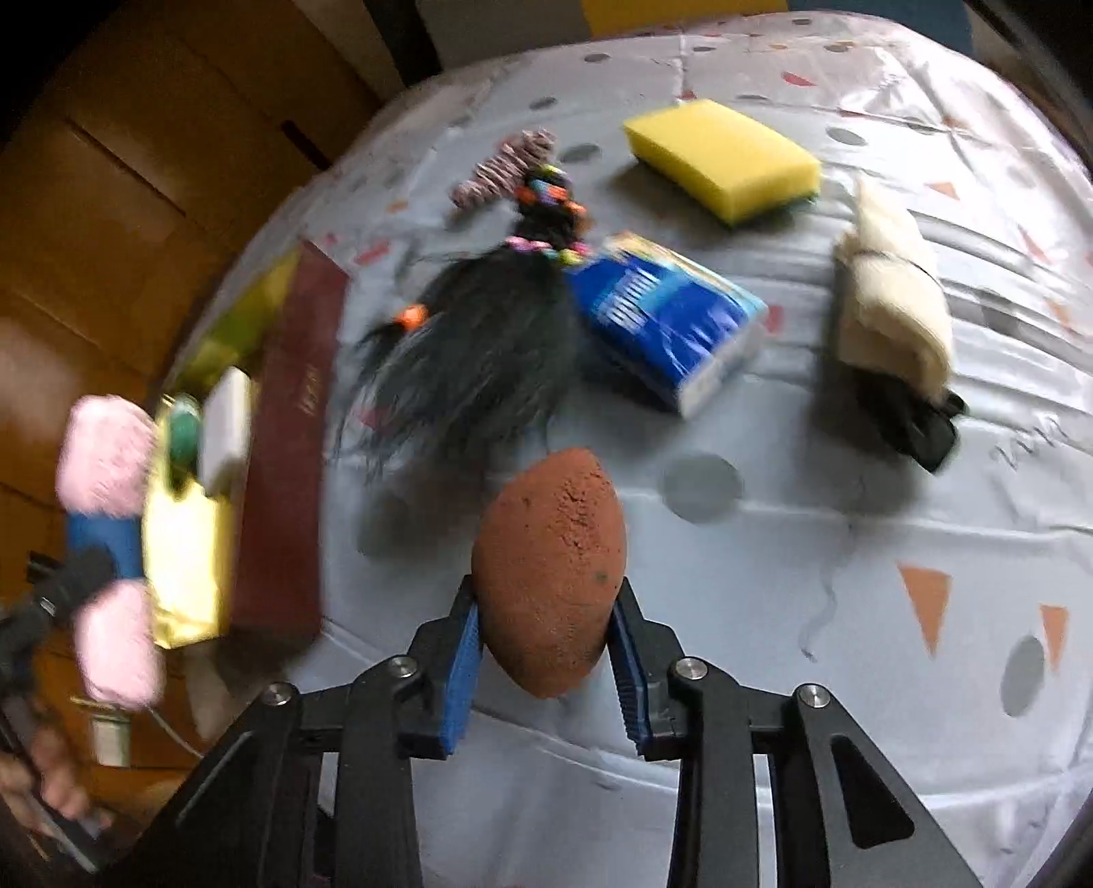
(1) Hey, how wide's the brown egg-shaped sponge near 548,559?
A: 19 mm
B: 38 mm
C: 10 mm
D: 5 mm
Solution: B
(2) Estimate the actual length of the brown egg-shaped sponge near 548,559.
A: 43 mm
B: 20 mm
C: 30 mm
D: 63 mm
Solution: D
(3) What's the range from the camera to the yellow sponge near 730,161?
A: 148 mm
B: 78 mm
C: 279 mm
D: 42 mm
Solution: A
